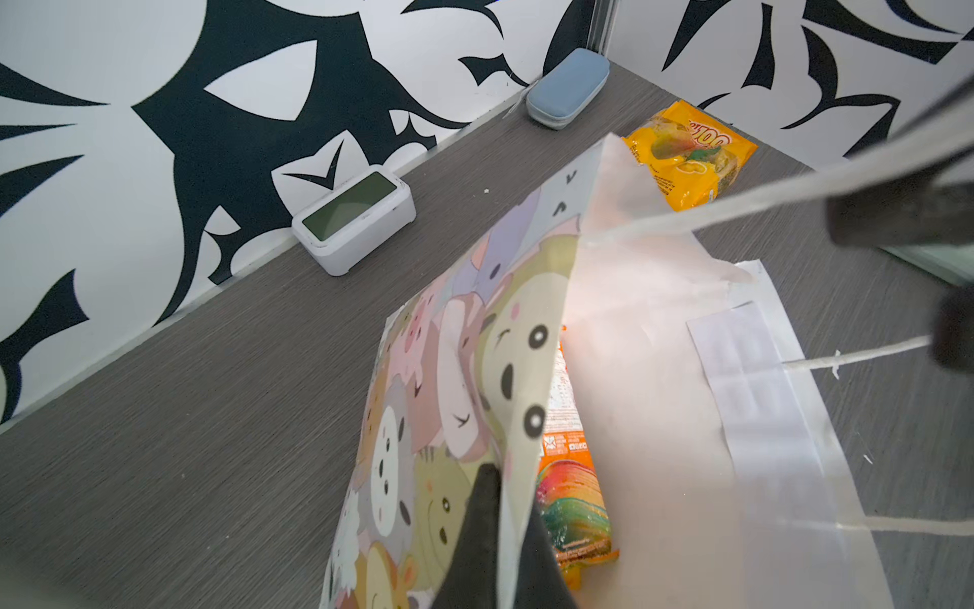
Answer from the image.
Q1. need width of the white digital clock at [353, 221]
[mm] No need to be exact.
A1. 84 millimeters.

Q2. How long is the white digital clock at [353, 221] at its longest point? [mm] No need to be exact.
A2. 135 millimeters.

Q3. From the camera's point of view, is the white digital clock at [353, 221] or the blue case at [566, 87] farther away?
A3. The blue case.

